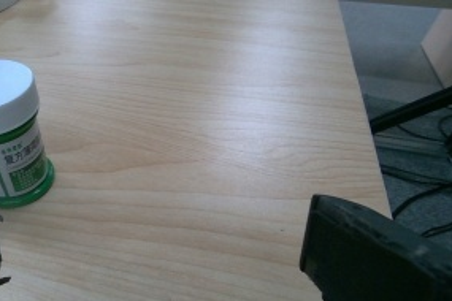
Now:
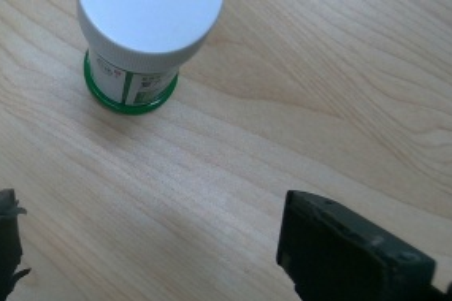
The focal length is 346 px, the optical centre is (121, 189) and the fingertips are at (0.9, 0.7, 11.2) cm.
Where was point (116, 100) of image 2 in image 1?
[1, 195]
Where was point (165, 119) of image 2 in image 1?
[52, 202]
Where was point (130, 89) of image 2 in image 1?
[1, 172]
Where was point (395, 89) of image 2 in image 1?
[230, 135]
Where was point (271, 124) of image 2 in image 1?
[144, 180]
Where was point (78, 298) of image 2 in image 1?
out of view
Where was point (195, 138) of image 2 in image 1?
[82, 207]
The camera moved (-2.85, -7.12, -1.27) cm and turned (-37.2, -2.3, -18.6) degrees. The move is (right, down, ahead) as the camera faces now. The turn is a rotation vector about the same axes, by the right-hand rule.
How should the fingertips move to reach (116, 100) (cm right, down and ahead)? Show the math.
In image 1: (1, 195)
Lens distortion: small
Corrected for the turn = (1, 195) rotated by (37.2, 2.3, 18.6) degrees = (34, -111)
Parallax in y = -111 - 100 = -211 px
Pixels from centre = -111 - 189 = -300 px
Depth = (focal length · move down - pixels from centre · move ahead) / parallax = (346 · (-7.12) - (-300) · (-1.27)) / (-211) = (-2463.52 - 381) / (-211) = -2844.52 / (-211) = 13.5 cm
Right of the camera = (x - centre x) · depth / focal length = (116 - 121) · 13.5 / 346 = -0.2 cm
Down from the camera = (y - centre y) · depth / focal length = (100 - 189) · 13.5 / 346 = -3.5 cm
Offset = (right, down, depth) - fingertips = (-0.2, -3.5, 13.5) - (0.9, 0.7, 11.2) = (-1.1, -4.2, 2.3) cm
Between the fingers? no
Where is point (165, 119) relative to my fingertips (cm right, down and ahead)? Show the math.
In image 1: (52, 202)
Lens distortion: small
Corrected for the turn = (52, 202) rotated by (37.2, 2.3, 18.6) degrees = (94, -77)
Parallax in y = -77 - 119 = -196 px
Pixels from centre = -77 - 189 = -266 px
Depth = (focal length · move down - pixels from centre · move ahead) / parallax = (346 · (-7.12) - (-266) · (-1.27)) / (-196) = (-2463.52 - 337.82) / (-196) = -2801.34 / (-196) = 14.3 cm
Right of the camera = (x - centre x) · depth / focal length = (165 - 121) · 14.3 / 346 = 1.8 cm
Down from the camera = (y - centre y) · depth / focal length = (119 - 189) · 14.3 / 346 = -2.9 cm
Offset = (right, down, depth) - fingertips = (1.8, -2.9, 14.3) - (0.9, 0.7, 11.2) = (0.9, -3.6, 3.1) cm
Between the fingers? no
